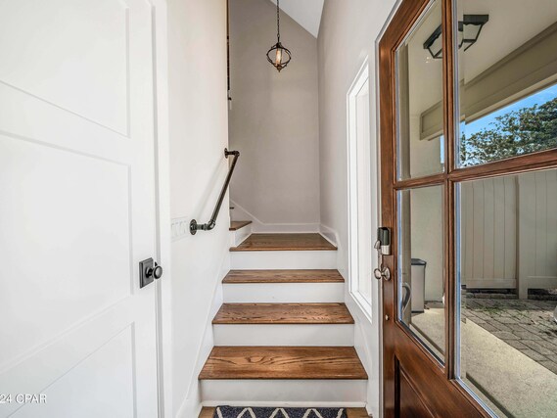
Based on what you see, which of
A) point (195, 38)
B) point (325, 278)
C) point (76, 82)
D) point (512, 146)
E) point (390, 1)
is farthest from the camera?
point (325, 278)

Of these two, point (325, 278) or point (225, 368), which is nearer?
point (225, 368)

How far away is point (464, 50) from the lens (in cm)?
69

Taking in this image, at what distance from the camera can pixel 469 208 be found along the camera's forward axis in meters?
0.69

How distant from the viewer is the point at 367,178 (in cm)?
194

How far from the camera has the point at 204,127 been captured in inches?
70.3

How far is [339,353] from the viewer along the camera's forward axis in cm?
175

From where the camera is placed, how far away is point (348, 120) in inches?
75.9

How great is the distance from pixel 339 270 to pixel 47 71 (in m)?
2.04

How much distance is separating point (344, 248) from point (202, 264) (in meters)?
1.03

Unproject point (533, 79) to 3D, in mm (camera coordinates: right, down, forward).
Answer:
(468, -236, 494)

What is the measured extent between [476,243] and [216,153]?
5.87 ft

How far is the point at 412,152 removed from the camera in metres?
0.98

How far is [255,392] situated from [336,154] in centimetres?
179

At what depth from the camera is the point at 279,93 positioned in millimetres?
3734

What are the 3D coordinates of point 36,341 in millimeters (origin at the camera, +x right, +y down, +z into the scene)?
(-484, 265, 584)

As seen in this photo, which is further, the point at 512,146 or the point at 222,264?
the point at 222,264

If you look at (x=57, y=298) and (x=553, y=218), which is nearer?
(x=553, y=218)

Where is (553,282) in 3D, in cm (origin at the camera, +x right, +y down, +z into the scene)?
(48, 13, 47)

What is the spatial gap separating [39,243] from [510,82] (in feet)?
3.33

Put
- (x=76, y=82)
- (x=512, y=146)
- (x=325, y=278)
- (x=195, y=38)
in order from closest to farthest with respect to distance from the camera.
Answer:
(x=512, y=146) → (x=76, y=82) → (x=195, y=38) → (x=325, y=278)

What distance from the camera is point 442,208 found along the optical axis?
802 millimetres

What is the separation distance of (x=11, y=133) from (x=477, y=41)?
998 mm
